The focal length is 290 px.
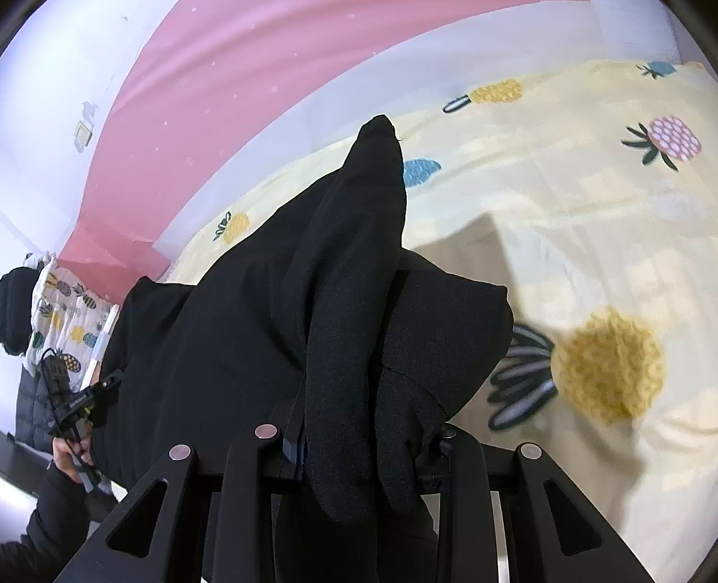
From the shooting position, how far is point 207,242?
0.817 meters

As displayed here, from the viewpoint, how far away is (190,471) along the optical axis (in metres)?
0.055

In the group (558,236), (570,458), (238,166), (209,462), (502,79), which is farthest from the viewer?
(238,166)

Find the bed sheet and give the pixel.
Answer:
(589, 233)

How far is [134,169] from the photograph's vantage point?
697 mm

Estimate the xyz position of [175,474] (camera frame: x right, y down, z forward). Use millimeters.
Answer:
(-47, 47, 52)

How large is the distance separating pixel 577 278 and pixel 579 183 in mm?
136

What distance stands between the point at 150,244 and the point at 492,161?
127.7 centimetres

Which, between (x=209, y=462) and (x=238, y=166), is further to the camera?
(x=238, y=166)

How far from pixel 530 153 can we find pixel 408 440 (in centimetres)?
39.3

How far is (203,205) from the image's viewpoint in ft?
2.710

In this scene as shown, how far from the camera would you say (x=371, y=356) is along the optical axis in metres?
0.092

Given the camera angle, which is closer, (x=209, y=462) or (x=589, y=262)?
(x=209, y=462)

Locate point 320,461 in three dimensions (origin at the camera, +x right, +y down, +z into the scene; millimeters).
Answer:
(-10, 46, 68)

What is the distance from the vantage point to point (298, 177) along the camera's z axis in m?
0.629

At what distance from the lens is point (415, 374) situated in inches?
3.46

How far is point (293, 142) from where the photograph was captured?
0.637m

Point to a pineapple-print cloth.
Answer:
[64,317]

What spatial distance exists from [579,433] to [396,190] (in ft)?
0.650
